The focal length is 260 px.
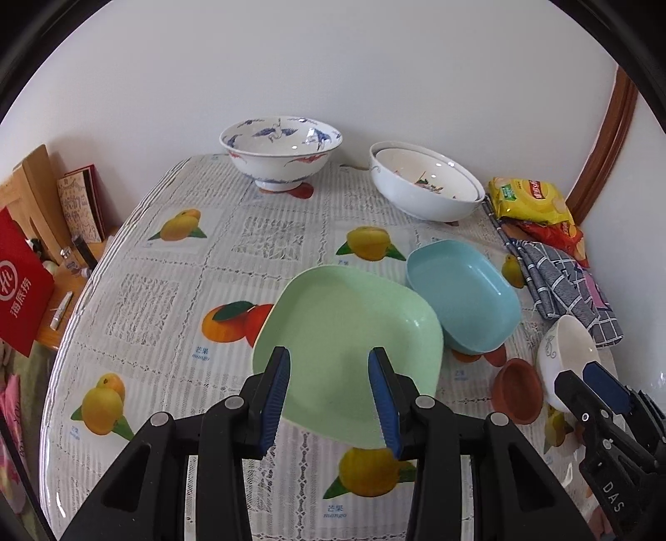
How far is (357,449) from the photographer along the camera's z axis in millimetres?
174

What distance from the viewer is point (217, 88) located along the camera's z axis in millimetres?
326

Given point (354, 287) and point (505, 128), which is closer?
point (354, 287)

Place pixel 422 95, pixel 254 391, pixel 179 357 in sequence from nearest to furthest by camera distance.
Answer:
pixel 254 391 < pixel 179 357 < pixel 422 95

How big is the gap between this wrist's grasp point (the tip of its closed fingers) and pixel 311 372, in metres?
0.077

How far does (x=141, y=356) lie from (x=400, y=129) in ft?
1.729

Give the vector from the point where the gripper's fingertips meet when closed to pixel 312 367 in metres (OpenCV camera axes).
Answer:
(-0.013, 0.028, 0.071)

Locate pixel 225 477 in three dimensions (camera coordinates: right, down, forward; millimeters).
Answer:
(-25, 45, 46)

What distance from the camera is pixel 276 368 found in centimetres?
9.7

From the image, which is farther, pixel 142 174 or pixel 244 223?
pixel 142 174

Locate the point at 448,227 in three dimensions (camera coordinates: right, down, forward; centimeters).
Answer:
(18.9, -9.9, 36.8)

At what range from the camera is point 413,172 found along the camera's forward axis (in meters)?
0.420

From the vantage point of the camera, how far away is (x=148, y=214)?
30.2 cm

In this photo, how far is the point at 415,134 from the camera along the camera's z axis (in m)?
0.408

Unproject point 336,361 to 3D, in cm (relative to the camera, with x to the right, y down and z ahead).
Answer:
(0.7, 5.9, 20.8)

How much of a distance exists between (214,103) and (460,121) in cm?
47.0

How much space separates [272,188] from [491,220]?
0.407 m

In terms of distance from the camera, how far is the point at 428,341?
207 mm

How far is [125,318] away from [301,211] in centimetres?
25.9

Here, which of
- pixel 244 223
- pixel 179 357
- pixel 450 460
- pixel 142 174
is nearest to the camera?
pixel 450 460

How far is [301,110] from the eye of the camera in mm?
378

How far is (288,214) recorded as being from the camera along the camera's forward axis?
1.077 ft

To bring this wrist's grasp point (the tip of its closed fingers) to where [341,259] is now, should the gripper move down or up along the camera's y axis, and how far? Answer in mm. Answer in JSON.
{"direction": "up", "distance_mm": 69}

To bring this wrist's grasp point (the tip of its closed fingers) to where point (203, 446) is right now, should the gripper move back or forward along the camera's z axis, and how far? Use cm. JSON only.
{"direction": "back", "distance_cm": 7.6}

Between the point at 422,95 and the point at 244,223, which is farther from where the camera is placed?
the point at 422,95

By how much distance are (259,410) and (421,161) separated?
0.480 meters

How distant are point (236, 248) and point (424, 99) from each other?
0.419 meters
